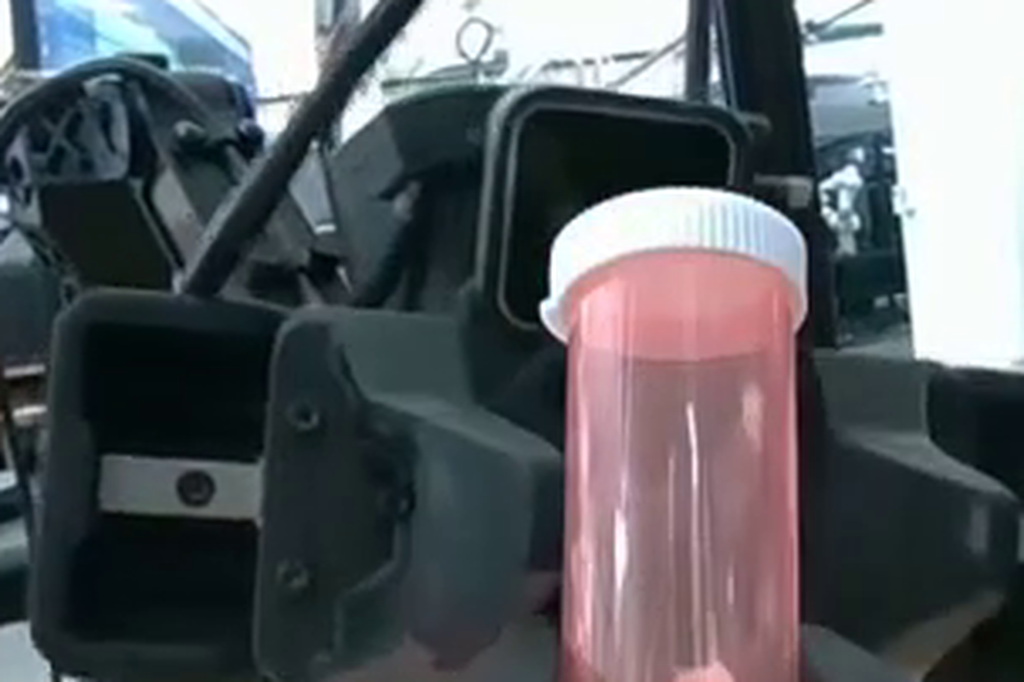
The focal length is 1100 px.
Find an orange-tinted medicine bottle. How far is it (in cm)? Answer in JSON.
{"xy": [674, 568], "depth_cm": 9.6}
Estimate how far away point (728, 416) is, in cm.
10.0
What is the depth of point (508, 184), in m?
0.202
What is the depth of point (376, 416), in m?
0.154
